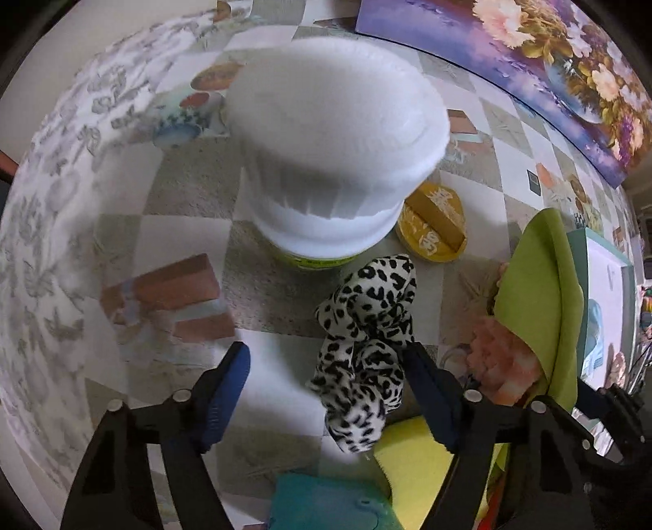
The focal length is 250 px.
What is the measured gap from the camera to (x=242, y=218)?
13.7 centimetres

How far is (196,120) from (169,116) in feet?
0.099

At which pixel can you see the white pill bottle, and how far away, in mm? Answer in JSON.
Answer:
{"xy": [334, 142], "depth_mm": 39}

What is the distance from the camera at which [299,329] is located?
0.441 ft

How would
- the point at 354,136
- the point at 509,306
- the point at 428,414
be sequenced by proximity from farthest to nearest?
the point at 509,306
the point at 428,414
the point at 354,136

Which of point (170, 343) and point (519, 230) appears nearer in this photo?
point (170, 343)

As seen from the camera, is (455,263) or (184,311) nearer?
(184,311)

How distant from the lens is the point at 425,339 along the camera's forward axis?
0.141m

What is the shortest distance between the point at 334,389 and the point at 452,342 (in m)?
0.090

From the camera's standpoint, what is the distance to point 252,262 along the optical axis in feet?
0.444

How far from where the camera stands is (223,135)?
0.464ft

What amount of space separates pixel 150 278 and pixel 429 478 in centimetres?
19.7

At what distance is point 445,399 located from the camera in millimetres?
72

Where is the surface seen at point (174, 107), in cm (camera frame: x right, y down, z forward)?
(-12.3, -14.1, 14.0)

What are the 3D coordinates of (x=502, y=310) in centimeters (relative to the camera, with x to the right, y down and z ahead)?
(9.5, 1.6, 10.9)

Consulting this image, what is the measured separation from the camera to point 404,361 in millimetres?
107

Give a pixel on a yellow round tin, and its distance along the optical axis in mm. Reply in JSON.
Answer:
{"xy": [436, 224], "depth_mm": 131}

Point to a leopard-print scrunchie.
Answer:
[366, 347]

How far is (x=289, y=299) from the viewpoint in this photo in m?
0.136

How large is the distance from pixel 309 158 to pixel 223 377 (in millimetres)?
79
